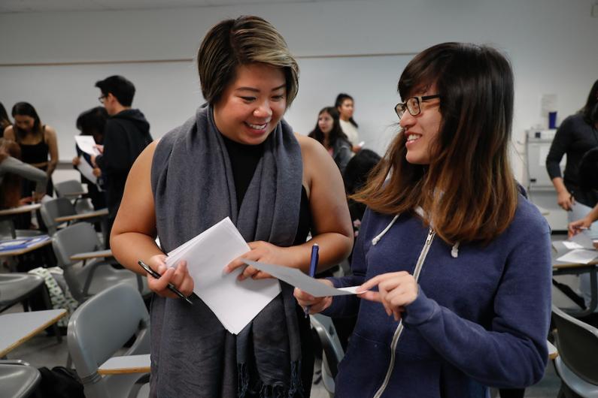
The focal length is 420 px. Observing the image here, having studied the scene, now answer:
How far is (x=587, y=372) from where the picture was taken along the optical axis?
1.53 meters

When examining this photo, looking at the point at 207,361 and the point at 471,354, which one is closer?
the point at 471,354

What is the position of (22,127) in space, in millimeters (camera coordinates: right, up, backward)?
(-2995, 779, -4523)

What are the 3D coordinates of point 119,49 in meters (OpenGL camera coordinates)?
(-2.54, 2.13, -5.93)

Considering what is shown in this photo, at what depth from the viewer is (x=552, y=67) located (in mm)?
5395

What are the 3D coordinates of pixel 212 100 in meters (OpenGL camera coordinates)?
(-0.22, 0.25, -1.06)

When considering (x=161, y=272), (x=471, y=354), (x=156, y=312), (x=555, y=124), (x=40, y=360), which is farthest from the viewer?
(x=555, y=124)

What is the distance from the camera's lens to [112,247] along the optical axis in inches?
44.9

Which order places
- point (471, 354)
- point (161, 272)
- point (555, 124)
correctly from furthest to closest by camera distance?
point (555, 124)
point (161, 272)
point (471, 354)

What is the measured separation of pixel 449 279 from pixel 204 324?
596mm

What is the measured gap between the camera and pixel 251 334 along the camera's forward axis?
3.46ft

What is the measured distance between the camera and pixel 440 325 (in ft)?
2.33

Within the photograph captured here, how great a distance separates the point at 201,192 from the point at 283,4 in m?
5.21

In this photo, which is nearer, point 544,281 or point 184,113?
point 544,281

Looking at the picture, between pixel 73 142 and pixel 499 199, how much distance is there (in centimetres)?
658

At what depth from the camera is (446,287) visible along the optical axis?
2.72ft

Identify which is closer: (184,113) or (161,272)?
(161,272)

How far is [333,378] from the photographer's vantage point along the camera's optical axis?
60.8 inches

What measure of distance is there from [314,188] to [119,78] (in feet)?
7.69

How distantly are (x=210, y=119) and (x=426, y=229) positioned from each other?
2.04 ft

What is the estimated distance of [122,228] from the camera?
1137 millimetres

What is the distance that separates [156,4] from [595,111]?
5.26m

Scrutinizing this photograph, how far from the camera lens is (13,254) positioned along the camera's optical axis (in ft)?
8.92
